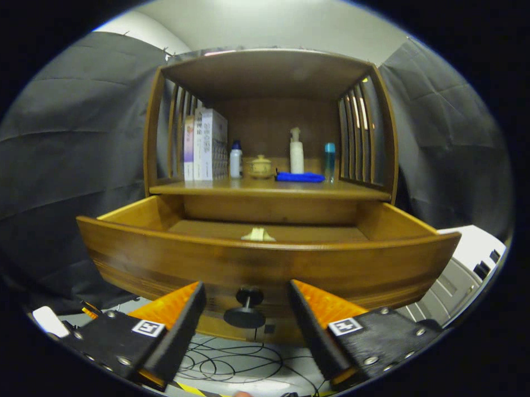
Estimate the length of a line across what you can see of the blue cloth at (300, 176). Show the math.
True size ~ 13.9 cm
Opposite edges: (276, 176), (325, 178)
Size in the image = sqrt((325 - 276)**2 + (178 - 176)**2) = 49 px
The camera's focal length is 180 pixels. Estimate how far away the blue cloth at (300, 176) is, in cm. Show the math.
Distance = focal length * true size / size in the image = 180 * 13.9 / 49 = 51.1 cm
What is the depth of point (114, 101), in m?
0.641
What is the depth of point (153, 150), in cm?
36.1
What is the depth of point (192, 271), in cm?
15.8
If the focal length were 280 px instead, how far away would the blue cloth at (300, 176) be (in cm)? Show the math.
Distance = focal length * true size / size in the image = 280 * 13.9 / 49 = 79.4 cm
